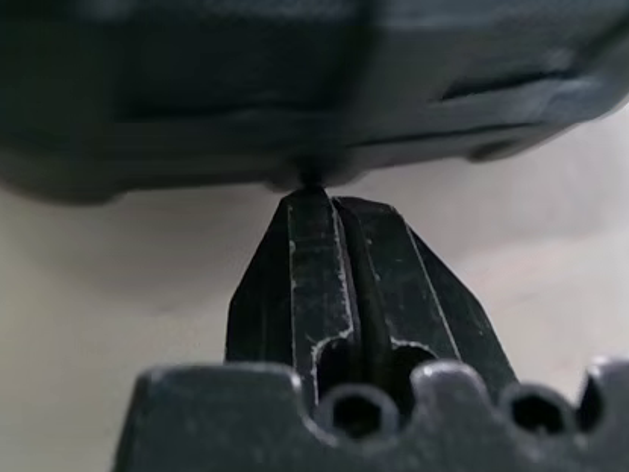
Looking through the camera, the point at column 208, row 386 is about 5.4 cm away.
Seen from the camera, the point at column 367, row 258 lies at a depth of 7.4 cm.
The point at column 302, row 239 appears at a camera distance of 7.6 cm.
The point at column 261, row 289 has a depth from the camera of 7.1 cm.
The picture puts the point at column 482, row 327 at a depth of 6.7 cm.
Taking depth into account, the point at column 208, row 386 and the point at column 434, row 280 are 3.1 cm apart.
From the lens, the point at column 334, row 366 is about 6.3 cm away.
